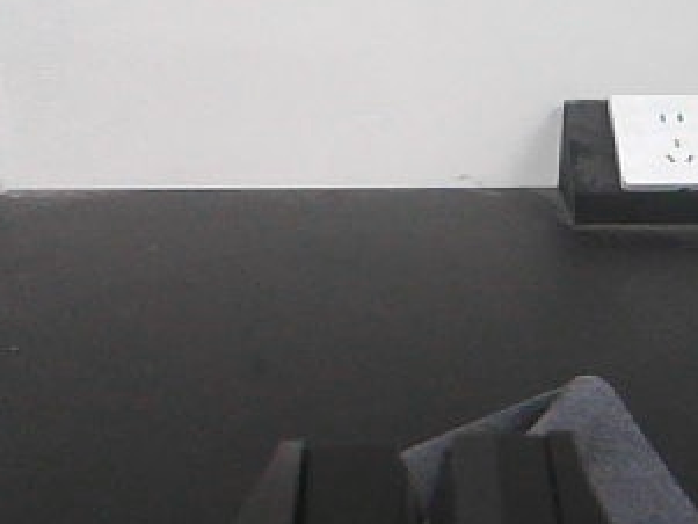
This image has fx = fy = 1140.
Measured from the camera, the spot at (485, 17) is 819 millimetres away.
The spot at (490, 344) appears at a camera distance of 605 millimetres.
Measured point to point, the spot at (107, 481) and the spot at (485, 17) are 470 millimetres apart.
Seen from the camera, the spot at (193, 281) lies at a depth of 695 millimetres.
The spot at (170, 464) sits 498 millimetres from the camera.
